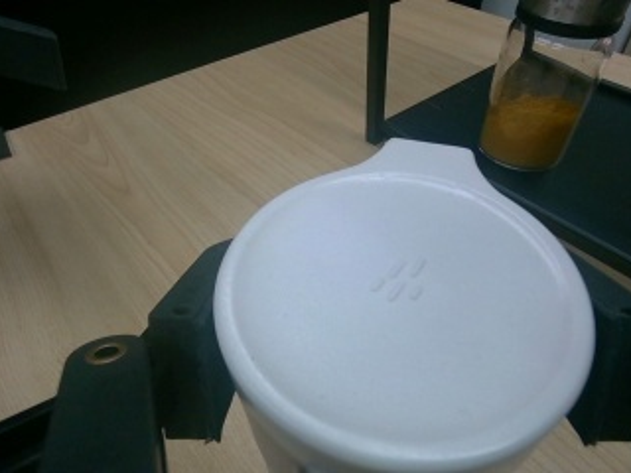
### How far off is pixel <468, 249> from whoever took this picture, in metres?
0.079 metres.

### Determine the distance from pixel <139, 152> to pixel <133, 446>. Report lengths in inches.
14.9 inches.

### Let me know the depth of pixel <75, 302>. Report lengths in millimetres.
273 millimetres.

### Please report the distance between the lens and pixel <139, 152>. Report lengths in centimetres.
39.1 centimetres.

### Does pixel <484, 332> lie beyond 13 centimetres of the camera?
Nope.

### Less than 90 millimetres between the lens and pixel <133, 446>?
Yep.

